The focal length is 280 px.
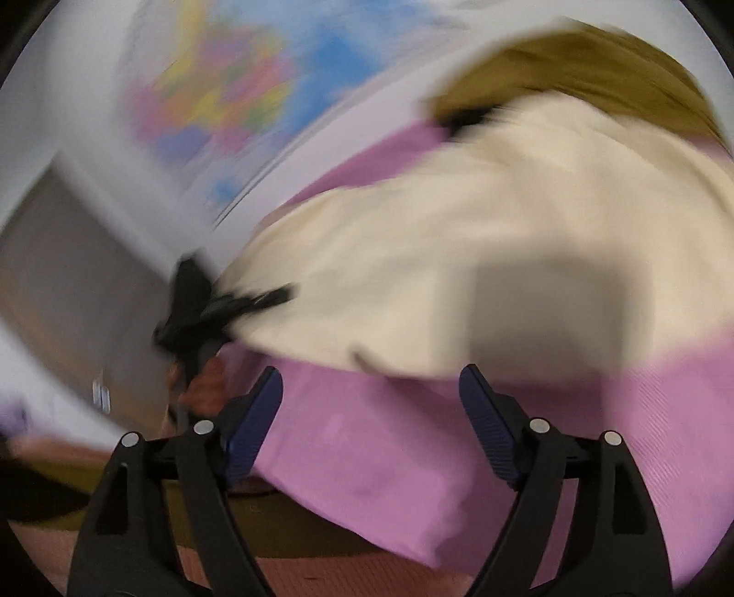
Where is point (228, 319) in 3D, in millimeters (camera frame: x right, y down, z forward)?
(-133, 11, 247)

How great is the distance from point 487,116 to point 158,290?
1676mm

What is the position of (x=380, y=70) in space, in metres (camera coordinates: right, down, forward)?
(0.022, -0.390, 0.341)

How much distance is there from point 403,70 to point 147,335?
1649 mm

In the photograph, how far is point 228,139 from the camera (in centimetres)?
51.8

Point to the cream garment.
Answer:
(459, 257)

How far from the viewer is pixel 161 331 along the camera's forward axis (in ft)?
0.778

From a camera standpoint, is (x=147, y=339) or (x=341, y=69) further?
(x=147, y=339)

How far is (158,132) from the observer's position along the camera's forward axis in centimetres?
51.8

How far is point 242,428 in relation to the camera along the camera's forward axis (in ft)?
0.241

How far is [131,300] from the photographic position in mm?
1159

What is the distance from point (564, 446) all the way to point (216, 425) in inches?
4.02

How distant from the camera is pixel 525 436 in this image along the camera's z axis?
65 millimetres

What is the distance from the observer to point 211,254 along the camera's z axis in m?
0.957

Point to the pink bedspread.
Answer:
(413, 450)

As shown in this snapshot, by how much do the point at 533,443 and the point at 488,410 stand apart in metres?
0.020

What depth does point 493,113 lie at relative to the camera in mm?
230

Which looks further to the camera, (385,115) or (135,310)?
(135,310)

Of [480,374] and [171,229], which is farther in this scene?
[171,229]
